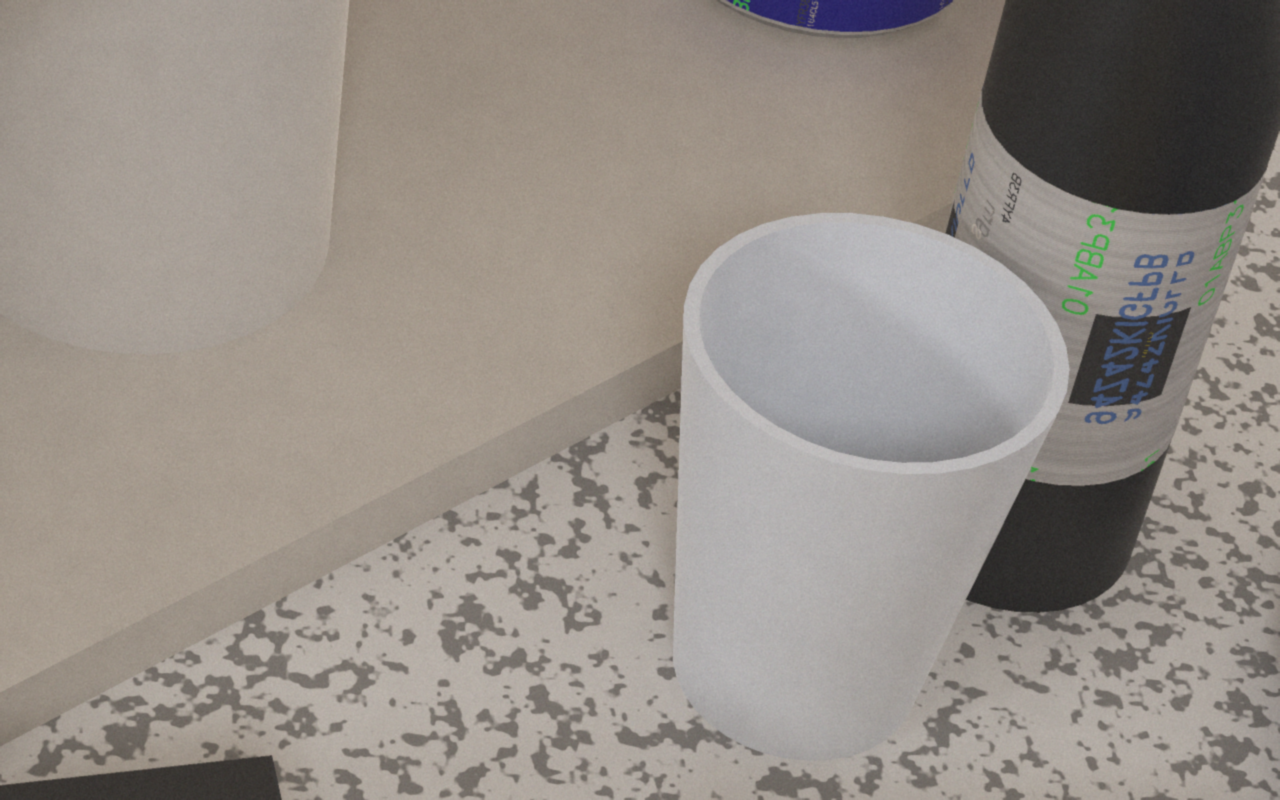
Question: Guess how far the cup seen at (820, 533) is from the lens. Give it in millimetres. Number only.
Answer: 567

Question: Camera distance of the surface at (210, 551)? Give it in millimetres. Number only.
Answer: 623

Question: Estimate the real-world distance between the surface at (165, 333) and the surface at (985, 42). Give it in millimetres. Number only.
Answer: 254

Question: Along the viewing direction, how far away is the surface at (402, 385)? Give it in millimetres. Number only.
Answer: 668

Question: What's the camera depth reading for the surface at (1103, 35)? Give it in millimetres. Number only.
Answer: 570

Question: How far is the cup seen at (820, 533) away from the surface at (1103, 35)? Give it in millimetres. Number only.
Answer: 110

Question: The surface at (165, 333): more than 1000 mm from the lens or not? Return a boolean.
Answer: False

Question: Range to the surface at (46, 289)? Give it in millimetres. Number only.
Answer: 655

